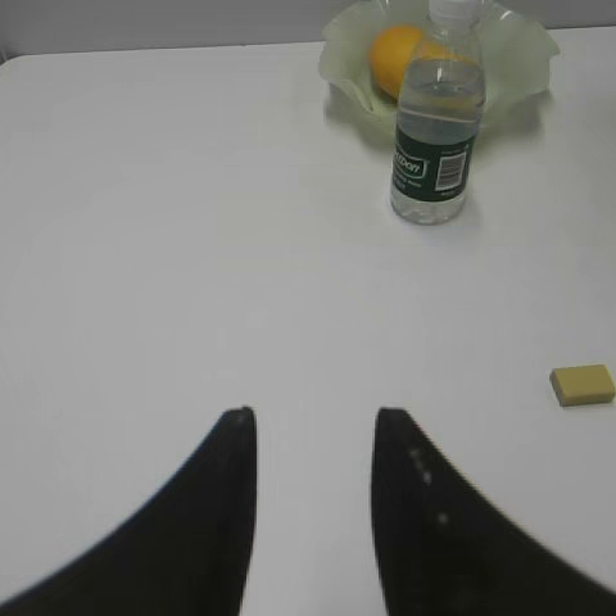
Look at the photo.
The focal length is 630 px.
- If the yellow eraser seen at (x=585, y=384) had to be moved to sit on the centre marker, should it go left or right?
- left
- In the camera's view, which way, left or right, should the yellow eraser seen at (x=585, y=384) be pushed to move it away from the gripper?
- right
